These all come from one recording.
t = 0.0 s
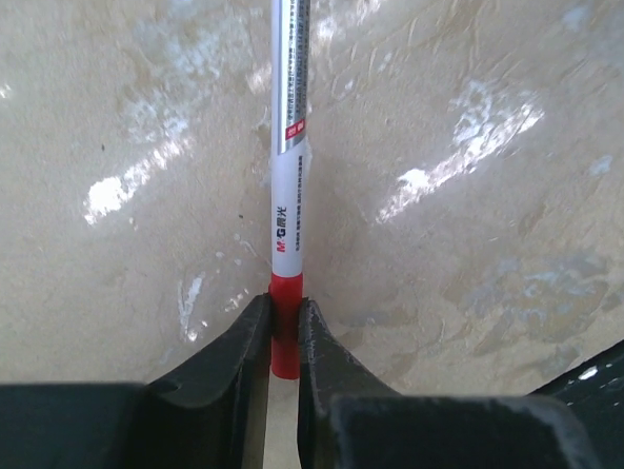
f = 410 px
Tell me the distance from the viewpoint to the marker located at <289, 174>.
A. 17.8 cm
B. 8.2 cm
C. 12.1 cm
C.
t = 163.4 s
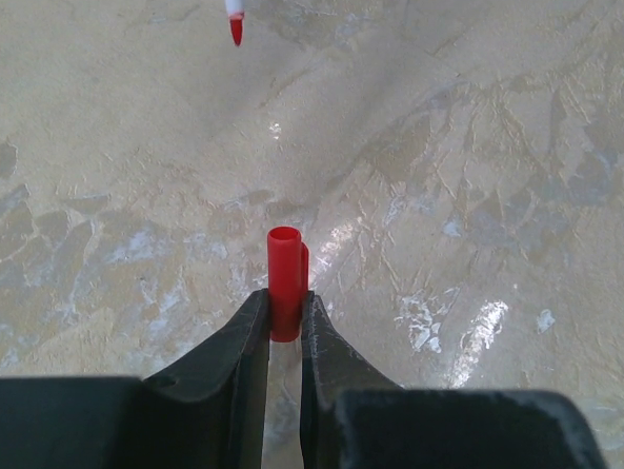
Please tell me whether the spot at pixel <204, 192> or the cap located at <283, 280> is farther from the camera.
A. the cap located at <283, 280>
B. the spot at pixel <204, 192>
B.
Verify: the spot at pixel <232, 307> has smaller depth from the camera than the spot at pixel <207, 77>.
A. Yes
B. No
A.
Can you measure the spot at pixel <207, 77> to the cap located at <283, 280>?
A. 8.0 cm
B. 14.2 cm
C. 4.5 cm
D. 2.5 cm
B.
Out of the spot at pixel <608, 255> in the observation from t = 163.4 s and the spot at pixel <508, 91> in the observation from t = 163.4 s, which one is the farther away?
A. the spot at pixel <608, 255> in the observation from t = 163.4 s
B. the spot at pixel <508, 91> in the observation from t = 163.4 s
B.
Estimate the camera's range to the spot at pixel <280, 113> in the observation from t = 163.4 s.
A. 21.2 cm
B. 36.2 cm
A.
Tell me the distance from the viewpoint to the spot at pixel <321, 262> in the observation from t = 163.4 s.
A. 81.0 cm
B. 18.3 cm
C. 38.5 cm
B.
